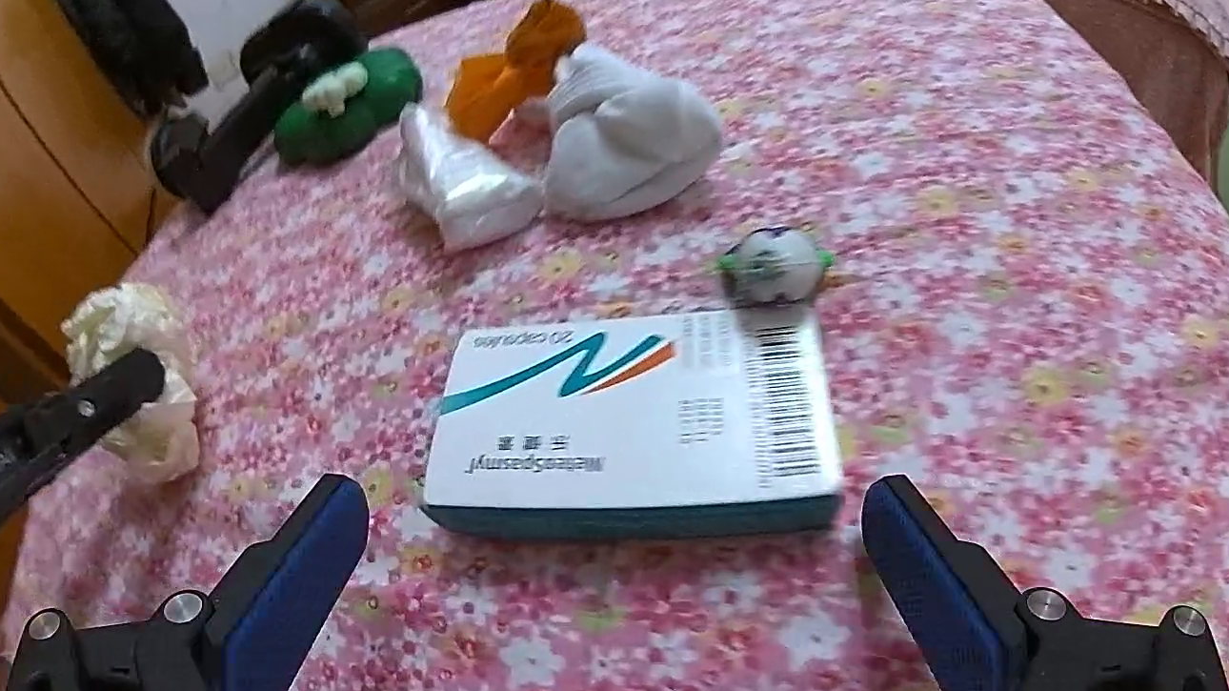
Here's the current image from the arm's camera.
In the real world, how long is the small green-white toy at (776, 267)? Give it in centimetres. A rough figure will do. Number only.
3
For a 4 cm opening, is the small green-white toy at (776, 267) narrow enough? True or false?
true
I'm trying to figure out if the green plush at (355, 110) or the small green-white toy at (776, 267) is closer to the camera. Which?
small green-white toy
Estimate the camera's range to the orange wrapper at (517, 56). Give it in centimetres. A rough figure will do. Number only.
21
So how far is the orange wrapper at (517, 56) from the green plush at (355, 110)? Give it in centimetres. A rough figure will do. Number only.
12
